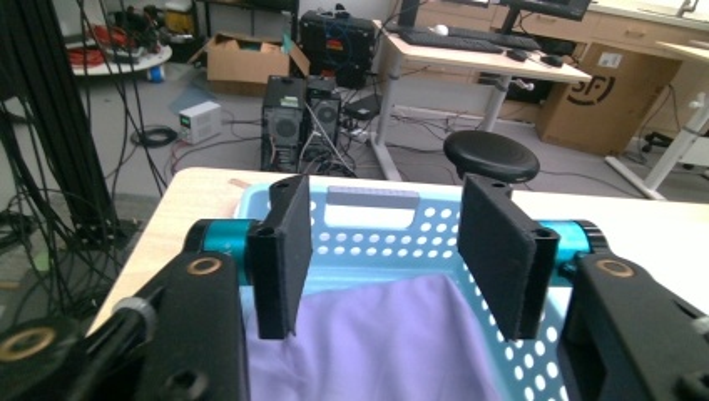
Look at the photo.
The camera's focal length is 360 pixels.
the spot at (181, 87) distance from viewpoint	7.7 ft
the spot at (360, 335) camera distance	1.0 ft
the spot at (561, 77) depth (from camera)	4.7 ft
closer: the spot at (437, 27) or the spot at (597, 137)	The spot at (437, 27)
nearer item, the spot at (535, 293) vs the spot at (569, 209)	The spot at (535, 293)
